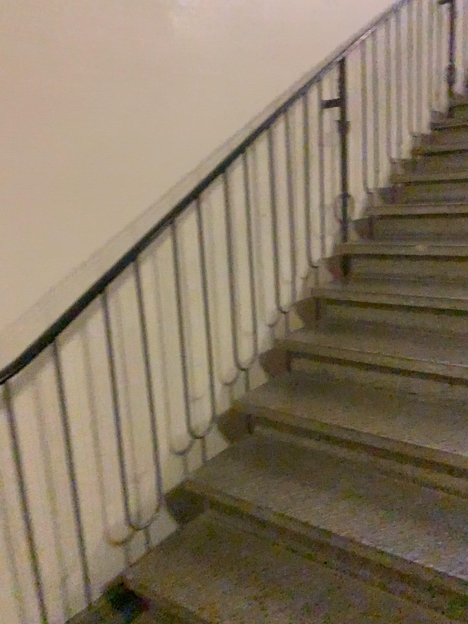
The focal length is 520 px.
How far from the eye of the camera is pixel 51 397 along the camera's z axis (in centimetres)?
160

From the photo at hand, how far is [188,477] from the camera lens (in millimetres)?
1988

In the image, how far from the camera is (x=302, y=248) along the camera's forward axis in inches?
103

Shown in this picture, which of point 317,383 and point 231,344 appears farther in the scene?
point 231,344

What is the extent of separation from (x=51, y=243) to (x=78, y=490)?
2.66 ft

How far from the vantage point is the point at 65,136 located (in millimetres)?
1563

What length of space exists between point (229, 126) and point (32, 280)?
1063 millimetres

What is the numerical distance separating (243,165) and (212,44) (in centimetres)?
49

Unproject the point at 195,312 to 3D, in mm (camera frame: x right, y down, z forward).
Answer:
(-151, 27, 2066)

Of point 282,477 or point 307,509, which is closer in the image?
point 307,509

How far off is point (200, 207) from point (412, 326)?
3.31 feet

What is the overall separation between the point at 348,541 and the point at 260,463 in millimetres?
454

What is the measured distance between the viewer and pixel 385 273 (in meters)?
2.50

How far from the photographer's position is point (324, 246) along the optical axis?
2771 mm

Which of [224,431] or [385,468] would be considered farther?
[224,431]

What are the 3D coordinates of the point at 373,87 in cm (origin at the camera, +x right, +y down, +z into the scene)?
(81, -126, 300)

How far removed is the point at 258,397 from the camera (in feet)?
6.78

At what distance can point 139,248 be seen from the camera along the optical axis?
182 centimetres

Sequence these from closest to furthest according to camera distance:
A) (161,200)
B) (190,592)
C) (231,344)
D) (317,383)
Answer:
(190,592)
(161,200)
(317,383)
(231,344)

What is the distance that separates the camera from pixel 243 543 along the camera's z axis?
1646mm

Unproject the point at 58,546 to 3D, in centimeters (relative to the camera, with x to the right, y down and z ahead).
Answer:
(-56, 78, 168)

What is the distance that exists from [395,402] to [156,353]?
0.89 meters

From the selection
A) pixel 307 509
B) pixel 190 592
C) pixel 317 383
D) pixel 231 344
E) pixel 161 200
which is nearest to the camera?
pixel 190 592
